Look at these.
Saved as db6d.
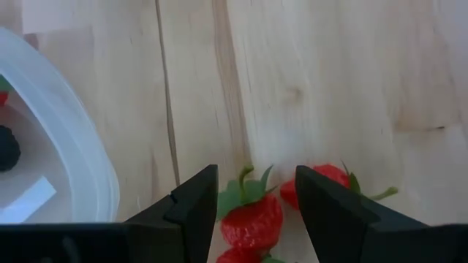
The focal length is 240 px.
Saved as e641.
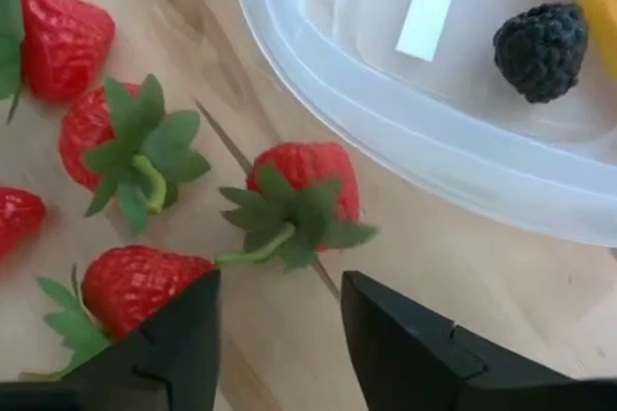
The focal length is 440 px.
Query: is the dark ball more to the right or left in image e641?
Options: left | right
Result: right
